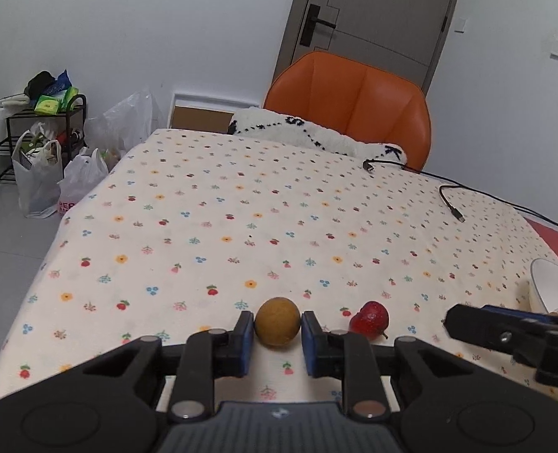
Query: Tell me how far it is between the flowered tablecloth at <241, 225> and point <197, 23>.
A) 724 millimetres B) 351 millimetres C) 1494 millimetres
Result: C
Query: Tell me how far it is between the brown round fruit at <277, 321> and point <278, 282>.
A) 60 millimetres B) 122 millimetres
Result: A
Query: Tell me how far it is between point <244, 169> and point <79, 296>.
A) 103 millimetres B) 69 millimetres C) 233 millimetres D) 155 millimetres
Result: C
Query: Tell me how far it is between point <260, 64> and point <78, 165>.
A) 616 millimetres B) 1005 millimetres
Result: B
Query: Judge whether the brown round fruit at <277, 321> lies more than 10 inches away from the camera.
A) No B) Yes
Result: A
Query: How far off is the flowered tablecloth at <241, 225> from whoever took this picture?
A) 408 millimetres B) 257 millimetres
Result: B
